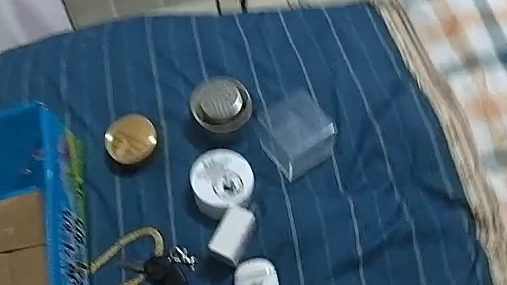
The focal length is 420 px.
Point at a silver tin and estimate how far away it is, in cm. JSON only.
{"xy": [219, 102], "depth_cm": 50.7}
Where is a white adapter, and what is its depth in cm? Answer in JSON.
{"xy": [231, 236], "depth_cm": 44.2}
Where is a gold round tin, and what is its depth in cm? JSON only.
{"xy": [130, 139], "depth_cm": 52.4}
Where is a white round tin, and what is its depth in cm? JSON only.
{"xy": [221, 182], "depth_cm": 47.0}
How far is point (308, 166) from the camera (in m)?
0.498
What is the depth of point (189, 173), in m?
0.515
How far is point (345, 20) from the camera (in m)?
0.598
